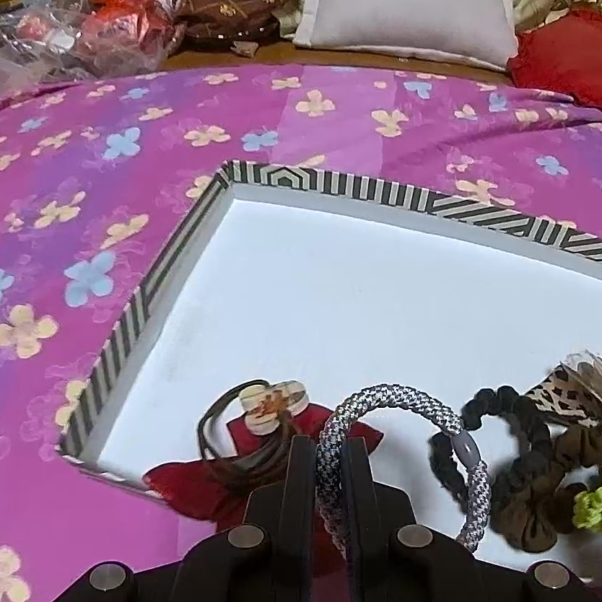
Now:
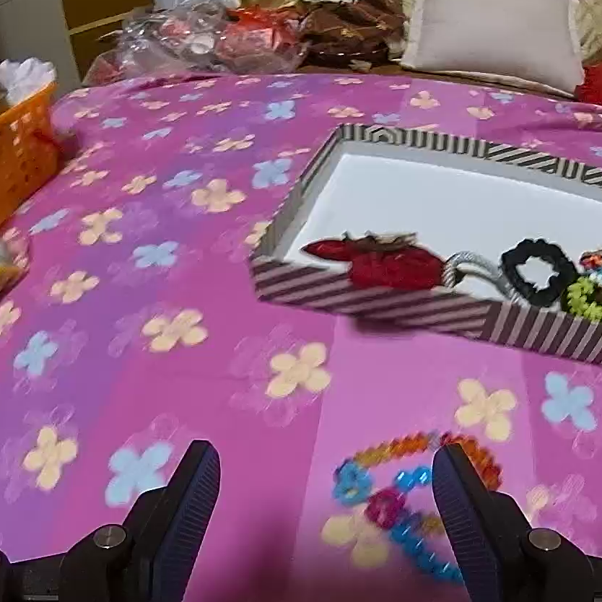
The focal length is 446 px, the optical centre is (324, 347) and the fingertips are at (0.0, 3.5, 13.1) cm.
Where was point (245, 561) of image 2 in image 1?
out of view
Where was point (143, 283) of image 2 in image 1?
out of view
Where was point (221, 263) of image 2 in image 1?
[31, 461]
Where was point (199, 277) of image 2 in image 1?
[9, 488]
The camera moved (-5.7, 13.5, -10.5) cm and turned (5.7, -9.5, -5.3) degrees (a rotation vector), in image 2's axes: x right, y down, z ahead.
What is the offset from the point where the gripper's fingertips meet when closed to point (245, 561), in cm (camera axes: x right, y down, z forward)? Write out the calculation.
In image 1: out of view, so can't triangulate
Estimated depth ~ 18.5 cm
Right of the camera ~ -3.6 cm
Down from the camera ~ 9.8 cm
From the fingertips = (right, down, depth) - fingertips = (-3.6, 9.8, 18.5) - (0.0, 3.5, 13.1) = (-3.6, 6.3, 5.4) cm
Between the fingers? no
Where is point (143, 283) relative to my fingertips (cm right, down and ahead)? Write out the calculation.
In image 1: out of view, so can't triangulate
Estimated depth ~ 31.4 cm
Right of the camera ~ -13.6 cm
Down from the camera ~ -4.8 cm
From the fingertips = (right, down, depth) - fingertips = (-13.6, -4.8, 31.4) - (0.0, 3.5, 13.1) = (-13.6, -8.3, 18.3) cm
Between the fingers? no
